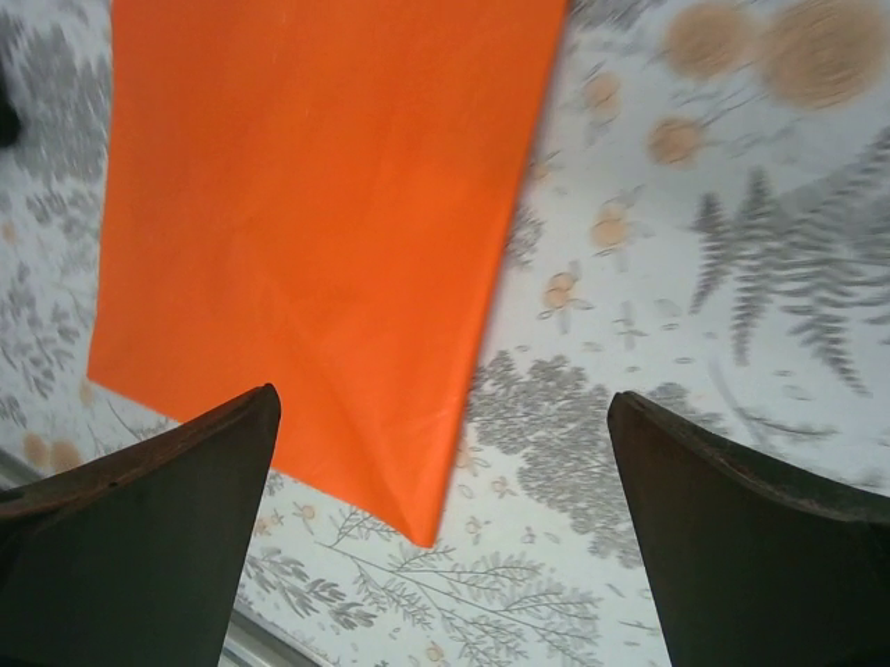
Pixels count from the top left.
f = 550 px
- How far apart sideways are the gripper tips and the paper at (320, 209), and in what direction, in mm? Leave out the unit. Use signs: + is right.
= -68
- What is the distance between the camera and the paper at (320, 209), in mm? Leave out the unit.
= 295
